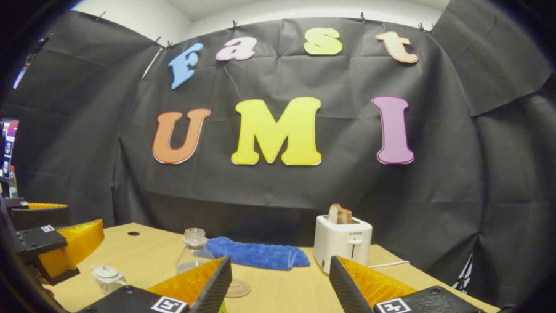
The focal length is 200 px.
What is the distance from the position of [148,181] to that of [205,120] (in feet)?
1.357

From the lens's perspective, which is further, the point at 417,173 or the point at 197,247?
the point at 417,173

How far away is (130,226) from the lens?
2.087ft

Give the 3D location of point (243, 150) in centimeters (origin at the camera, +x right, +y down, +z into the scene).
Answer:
(-12.4, -2.5, 70.4)

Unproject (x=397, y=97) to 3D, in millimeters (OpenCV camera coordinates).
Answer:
(431, -258, 599)

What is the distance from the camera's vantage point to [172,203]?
2.329ft

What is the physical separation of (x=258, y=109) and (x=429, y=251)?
34.26 inches

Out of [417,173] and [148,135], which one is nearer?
[417,173]

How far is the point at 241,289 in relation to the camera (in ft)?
1.038

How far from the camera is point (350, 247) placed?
0.367m

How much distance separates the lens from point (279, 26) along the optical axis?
2.867ft

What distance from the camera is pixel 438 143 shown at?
1.717 feet

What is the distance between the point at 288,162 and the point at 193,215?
43.1 cm

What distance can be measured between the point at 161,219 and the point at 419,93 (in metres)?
1.209

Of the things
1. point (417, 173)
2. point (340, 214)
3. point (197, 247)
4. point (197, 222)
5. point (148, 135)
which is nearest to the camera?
point (197, 247)

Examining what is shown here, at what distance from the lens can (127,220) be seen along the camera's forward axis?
0.770m

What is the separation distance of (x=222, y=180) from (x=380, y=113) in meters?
0.614

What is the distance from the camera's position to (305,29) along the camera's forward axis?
0.831m

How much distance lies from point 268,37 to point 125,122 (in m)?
0.977

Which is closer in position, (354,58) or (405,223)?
(405,223)

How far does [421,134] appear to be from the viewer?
1.796ft

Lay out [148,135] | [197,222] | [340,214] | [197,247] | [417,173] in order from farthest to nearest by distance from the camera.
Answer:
[148,135] > [197,222] > [417,173] > [340,214] > [197,247]

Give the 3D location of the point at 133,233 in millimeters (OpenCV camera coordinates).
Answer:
(-565, 319, 554)
